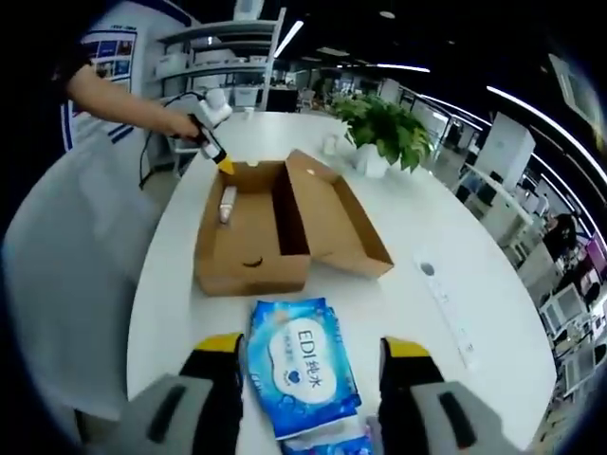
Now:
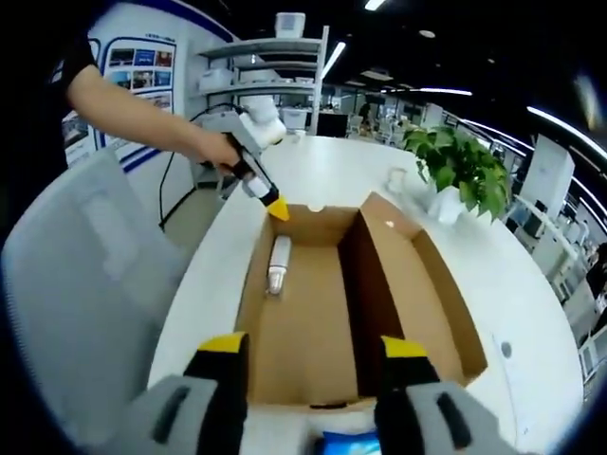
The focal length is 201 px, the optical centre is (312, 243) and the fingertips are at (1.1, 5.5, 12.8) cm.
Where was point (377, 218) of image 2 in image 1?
[300, 168]
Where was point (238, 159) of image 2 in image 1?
[198, 132]
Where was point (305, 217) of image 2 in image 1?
[246, 171]
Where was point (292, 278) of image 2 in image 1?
[237, 214]
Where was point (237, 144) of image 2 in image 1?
[197, 122]
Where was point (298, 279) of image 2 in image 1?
[242, 216]
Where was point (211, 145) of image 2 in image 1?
[180, 123]
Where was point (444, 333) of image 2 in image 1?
[355, 245]
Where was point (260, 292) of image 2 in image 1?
[213, 222]
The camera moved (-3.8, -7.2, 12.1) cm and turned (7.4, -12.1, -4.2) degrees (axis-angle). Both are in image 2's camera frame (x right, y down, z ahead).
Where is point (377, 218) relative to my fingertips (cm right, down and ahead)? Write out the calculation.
In image 1: (300, 168)
Lens distortion: too large to triangulate
Depth ≈ 35.2 cm
Right of the camera ≈ 12.1 cm
Down from the camera ≈ -4.7 cm
From the fingertips = (right, down, depth) − fingertips = (12.1, -4.7, 35.2) − (1.1, 5.5, 12.8) = (11.0, -10.2, 22.4) cm
Would closing now pinch that exact spot? no
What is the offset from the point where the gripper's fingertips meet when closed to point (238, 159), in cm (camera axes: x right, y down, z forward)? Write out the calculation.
In image 1: (198, 132)
Lens distortion: too large to triangulate
Depth ≈ 25.2 cm
Right of the camera ≈ -10.4 cm
Down from the camera ≈ -11.9 cm
From the fingertips = (right, down, depth) − fingertips = (-10.4, -11.9, 25.2) − (1.1, 5.5, 12.8) = (-11.5, -17.4, 12.4) cm
Would closing now pinch that exact spot? no
